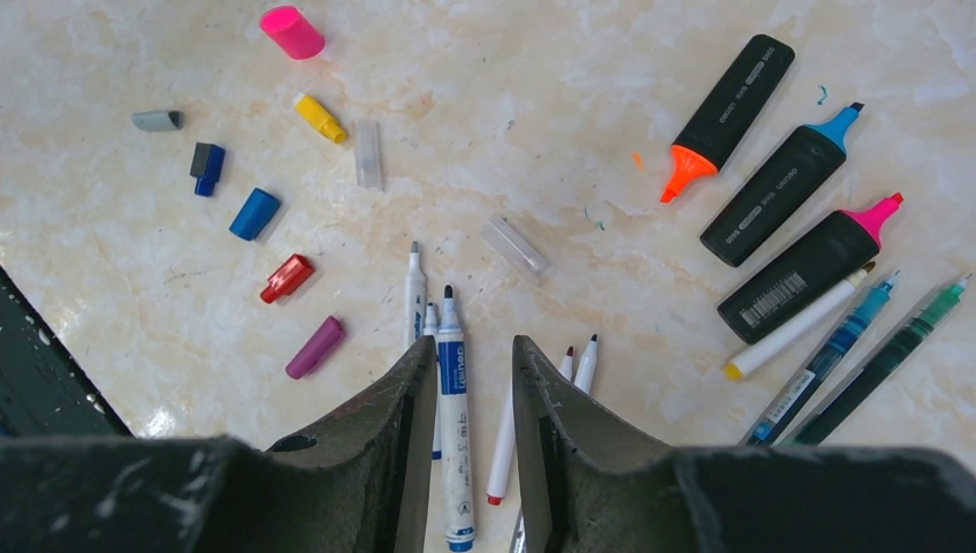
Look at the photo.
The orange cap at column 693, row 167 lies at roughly 25.2 cm from the camera.
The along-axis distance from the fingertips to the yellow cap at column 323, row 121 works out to 18.6 cm.
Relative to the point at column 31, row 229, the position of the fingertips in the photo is lower.
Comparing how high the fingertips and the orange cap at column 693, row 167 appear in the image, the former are lower.
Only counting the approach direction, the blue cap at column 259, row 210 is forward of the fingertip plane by 14.7 cm.
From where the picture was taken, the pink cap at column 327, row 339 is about 28.6 cm away.
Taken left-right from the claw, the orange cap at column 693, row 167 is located 10.9 cm to the right.
